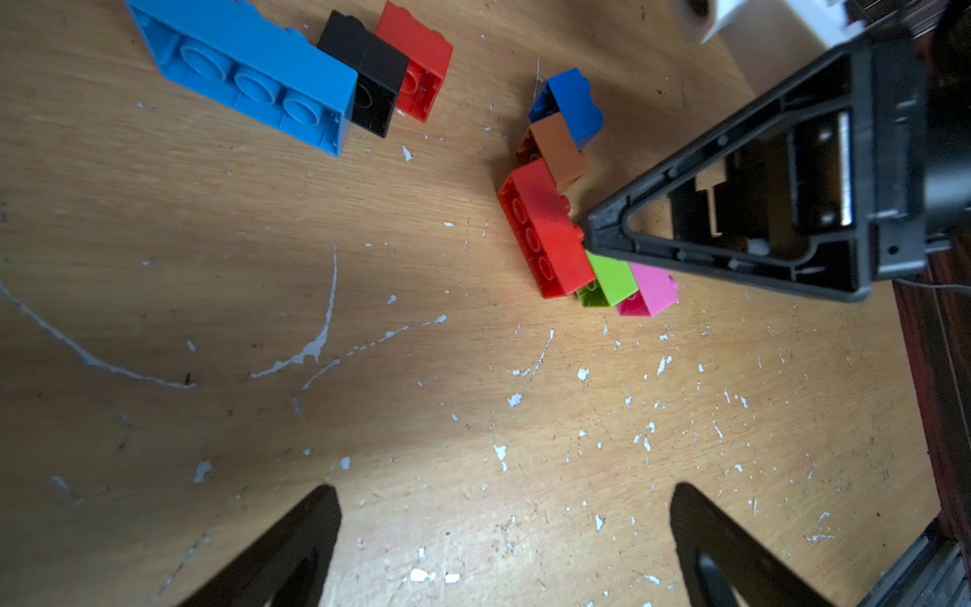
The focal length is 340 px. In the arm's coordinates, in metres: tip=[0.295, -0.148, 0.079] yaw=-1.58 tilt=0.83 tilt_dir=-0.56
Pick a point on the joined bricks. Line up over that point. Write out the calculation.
Joined bricks: pixel (544, 236)
Where the gripper would land: (419, 455)
Gap right in the picture ≈ 0.052 m
Gap up in the picture ≈ 0.098 m
Picture right, in the arm's axes = (cos(yaw), sin(yaw)) = (cos(-1.58), sin(-1.58)) = (-0.009, -1.000)
Picture up, in the arm's axes = (-sin(yaw), cos(yaw)) = (1.000, -0.009)
Move = gap right × picture right + gap up × picture up = 0.052 × (-0.009, -1.000) + 0.098 × (1.000, -0.009) = (0.098, -0.053) m
Goal = tip + move = (0.295, -0.148) + (0.098, -0.053) = (0.393, -0.201) m
Distance to move = √(0.098² + (-0.053)²) = 0.111 m
Lined up before moving (within 0.02 m)? 0.111 ≥ 0.02, so no
